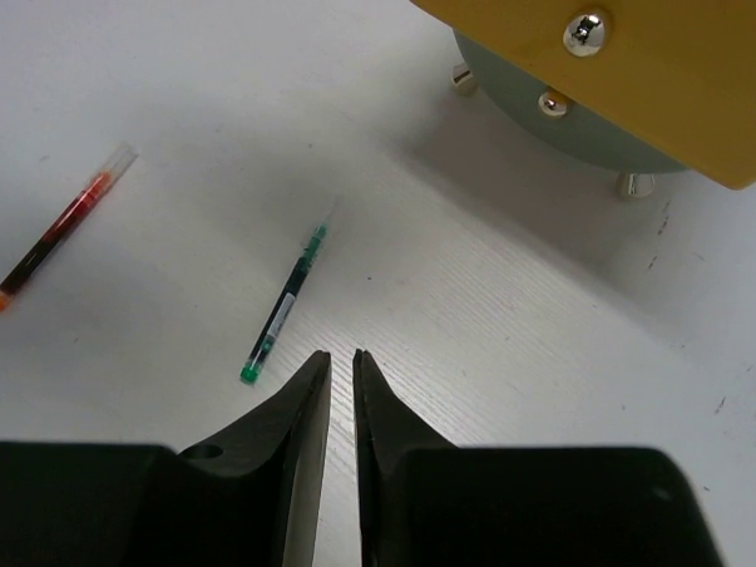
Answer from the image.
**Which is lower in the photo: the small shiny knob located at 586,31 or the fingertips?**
The fingertips are lower in the photo.

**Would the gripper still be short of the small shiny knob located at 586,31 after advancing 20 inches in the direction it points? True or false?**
false

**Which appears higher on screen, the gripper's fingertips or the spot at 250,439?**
The gripper's fingertips are higher in the frame.

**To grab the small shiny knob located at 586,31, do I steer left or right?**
It's right for the small shiny knob located at 586,31.

